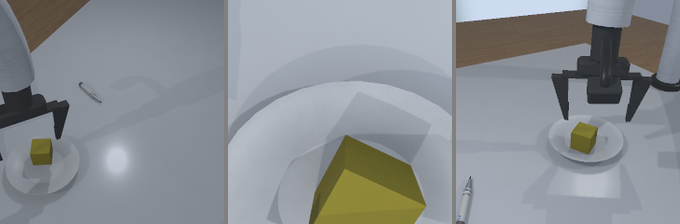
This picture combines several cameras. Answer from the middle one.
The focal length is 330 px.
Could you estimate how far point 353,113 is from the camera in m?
0.156

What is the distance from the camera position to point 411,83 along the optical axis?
163 mm

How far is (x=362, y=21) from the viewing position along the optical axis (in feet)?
0.508

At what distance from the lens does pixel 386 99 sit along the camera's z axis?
0.150 m

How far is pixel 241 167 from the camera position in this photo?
0.538 feet

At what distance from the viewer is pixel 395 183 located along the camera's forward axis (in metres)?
0.139

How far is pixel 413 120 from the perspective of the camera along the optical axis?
154 millimetres

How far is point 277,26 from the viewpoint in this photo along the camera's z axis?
0.513 ft
